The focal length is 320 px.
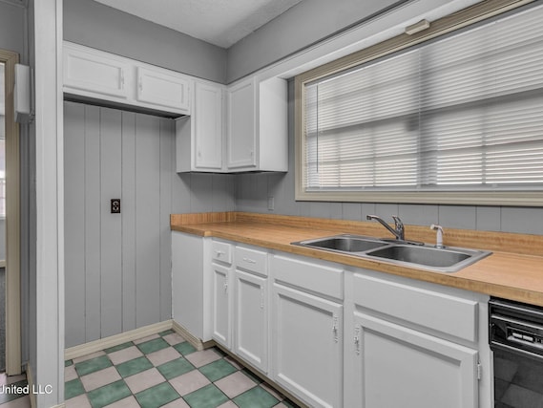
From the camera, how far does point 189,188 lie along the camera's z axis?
3.03 metres

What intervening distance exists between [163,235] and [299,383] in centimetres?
172

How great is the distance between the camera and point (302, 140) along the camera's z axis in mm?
2651

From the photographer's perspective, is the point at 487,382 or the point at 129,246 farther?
the point at 129,246

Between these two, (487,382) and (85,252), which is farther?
(85,252)

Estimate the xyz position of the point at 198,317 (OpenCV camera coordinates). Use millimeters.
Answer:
(-560, 878, 2500)

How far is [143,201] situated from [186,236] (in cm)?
49

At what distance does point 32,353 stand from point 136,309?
880 mm

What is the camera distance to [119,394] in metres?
1.95

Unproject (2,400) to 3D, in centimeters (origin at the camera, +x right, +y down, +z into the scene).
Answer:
(-159, 116, 192)

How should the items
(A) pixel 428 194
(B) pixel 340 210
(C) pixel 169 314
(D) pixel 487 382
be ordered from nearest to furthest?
(D) pixel 487 382
(A) pixel 428 194
(B) pixel 340 210
(C) pixel 169 314

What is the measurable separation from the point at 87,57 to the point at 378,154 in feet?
6.99

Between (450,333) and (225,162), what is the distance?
2.28m

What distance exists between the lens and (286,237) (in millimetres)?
2081

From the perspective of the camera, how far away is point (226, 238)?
90.1 inches

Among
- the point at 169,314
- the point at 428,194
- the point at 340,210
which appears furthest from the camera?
the point at 169,314

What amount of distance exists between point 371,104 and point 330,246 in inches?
39.8

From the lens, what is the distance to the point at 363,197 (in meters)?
2.21

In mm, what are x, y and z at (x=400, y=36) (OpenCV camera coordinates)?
(793, -1027, 1983)

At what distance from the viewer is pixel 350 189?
7.70ft

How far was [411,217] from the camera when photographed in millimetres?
1964

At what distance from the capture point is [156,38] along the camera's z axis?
8.69 feet

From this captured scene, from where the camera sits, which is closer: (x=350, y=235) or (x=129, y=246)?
(x=350, y=235)
